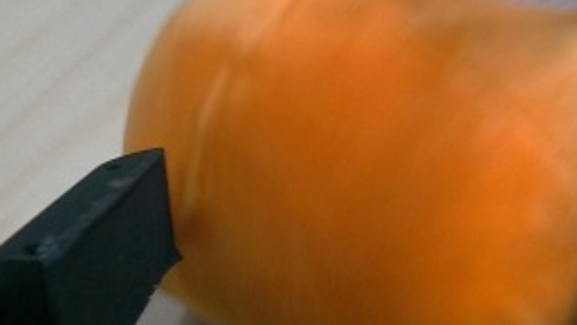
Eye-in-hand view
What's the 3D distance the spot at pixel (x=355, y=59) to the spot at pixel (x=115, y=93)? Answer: Roughly 14.8 cm
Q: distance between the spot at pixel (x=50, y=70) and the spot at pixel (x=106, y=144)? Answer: Roughly 5.3 cm
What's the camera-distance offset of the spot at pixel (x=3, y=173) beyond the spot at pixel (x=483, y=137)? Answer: Roughly 10.4 cm
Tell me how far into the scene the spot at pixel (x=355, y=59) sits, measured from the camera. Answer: Roughly 8.8 cm
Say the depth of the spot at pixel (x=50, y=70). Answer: Roughly 21.8 cm
